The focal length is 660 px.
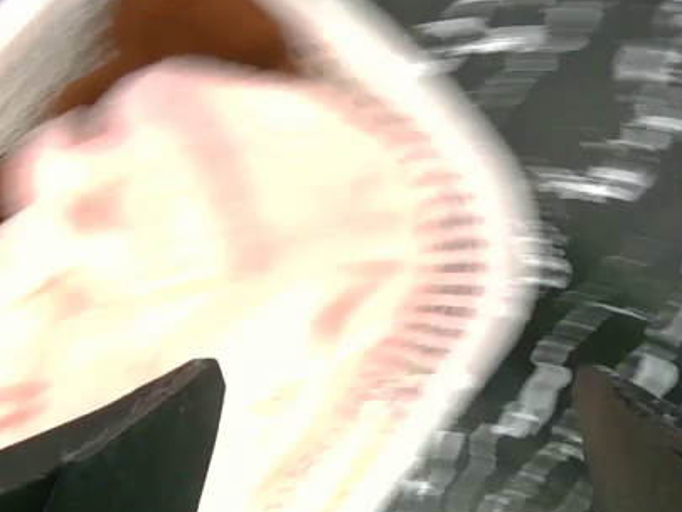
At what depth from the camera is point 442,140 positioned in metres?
0.30

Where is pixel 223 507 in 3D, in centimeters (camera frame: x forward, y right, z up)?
(35.8, -6.4, -13.8)

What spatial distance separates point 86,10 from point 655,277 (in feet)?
1.13

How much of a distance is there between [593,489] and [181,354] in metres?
0.27

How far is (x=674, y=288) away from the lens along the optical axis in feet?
1.32

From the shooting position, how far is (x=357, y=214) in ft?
1.05

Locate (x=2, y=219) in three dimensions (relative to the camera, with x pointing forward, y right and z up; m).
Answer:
(0.313, -0.152, 0.016)

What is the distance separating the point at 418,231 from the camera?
33.3cm

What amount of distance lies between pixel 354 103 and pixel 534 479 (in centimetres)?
24.9

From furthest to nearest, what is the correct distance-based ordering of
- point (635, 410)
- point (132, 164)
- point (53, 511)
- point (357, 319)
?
point (357, 319) → point (132, 164) → point (635, 410) → point (53, 511)

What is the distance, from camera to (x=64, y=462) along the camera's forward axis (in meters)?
0.09

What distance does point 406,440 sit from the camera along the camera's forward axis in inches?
11.40

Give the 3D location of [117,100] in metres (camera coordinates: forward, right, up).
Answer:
(0.281, -0.090, 0.063)

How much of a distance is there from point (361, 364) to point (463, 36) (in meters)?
0.20

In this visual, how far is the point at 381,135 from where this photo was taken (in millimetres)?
312

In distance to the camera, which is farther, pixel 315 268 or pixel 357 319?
pixel 357 319

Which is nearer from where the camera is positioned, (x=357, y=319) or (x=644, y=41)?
(x=357, y=319)

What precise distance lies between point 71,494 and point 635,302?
383 mm

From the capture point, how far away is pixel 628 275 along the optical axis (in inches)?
15.70

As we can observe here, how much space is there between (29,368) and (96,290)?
0.144 ft

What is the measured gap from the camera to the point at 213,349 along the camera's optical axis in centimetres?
31.2

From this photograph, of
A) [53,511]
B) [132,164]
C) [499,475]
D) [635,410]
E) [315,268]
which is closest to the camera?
[53,511]

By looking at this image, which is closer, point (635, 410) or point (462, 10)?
point (635, 410)
